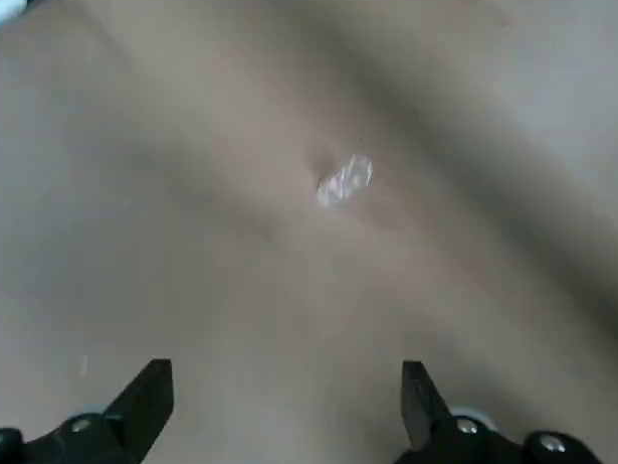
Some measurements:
point x=398, y=93 observed depth: 460 millimetres
closest to lens, point x=436, y=197 or point x=249, y=376: point x=249, y=376
point-to-point distance point x=532, y=25–point x=436, y=197: 332 millimetres
depth to point x=608, y=222: 528 millimetres
depth at point x=532, y=25: 561 millimetres
d(point x=398, y=93, point x=249, y=376): 352 millimetres
more distant of point x=186, y=104 / point x=565, y=413: point x=565, y=413
